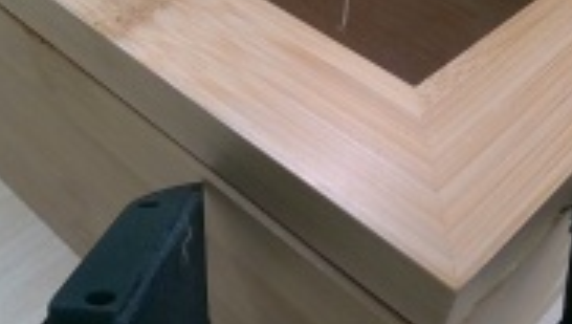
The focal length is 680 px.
Q: Work out how far the tea box at pixel (325,121) is from the spot at pixel (526,155).
A: about 2.6 cm
Q: Compare the depth of the spot at pixel (61,45) and the spot at pixel (403,206). Which is farther?
A: the spot at pixel (61,45)
Q: What's the distance from my viewpoint to the tea box at pixel (325,121)?
A: about 8.9 cm
Q: Need depth of the spot at pixel (482,259) from the camera.
A: about 7.5 cm
Q: How much distance lies between the spot at pixel (403,206) and the spot at pixel (438,174), point to point?
A: about 0.7 cm
Q: How far apart are the spot at pixel (61,45) and the spot at pixel (278,206) in real space, point to point?
A: about 4.0 cm
